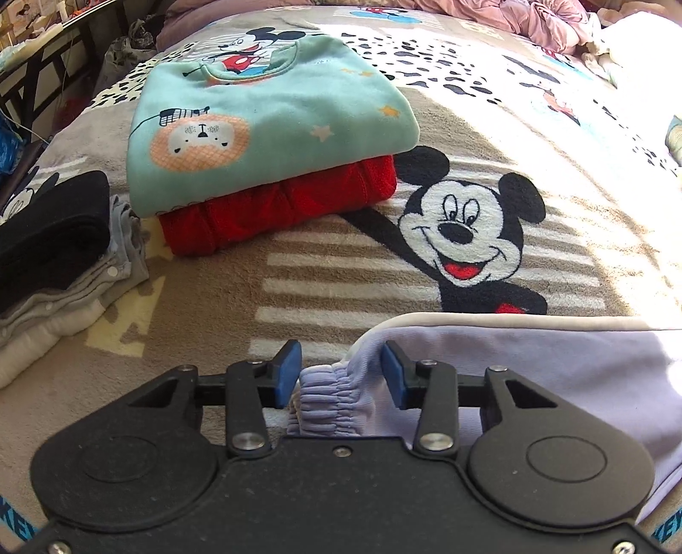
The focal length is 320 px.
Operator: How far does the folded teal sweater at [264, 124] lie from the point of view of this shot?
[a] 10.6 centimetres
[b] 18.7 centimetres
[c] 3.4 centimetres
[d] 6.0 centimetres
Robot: [b] 18.7 centimetres
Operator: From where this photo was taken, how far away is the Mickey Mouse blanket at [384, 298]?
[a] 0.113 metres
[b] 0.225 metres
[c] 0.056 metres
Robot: [b] 0.225 metres
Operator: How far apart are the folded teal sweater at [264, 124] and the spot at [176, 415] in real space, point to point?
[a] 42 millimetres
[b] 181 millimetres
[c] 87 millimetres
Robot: [b] 181 millimetres
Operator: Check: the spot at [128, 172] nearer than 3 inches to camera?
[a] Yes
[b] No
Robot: [b] No
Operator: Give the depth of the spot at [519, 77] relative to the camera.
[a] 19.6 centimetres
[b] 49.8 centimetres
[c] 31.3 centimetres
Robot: [b] 49.8 centimetres
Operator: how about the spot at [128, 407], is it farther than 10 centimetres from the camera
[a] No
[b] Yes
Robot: [a] No
